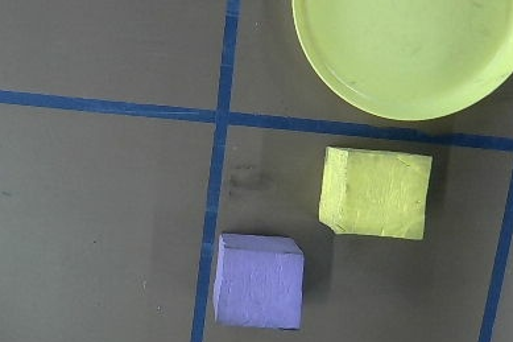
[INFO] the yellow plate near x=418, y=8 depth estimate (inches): 18.0
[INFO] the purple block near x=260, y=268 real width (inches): 2.4
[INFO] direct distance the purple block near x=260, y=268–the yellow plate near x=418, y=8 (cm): 23.0
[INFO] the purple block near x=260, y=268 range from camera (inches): 17.2
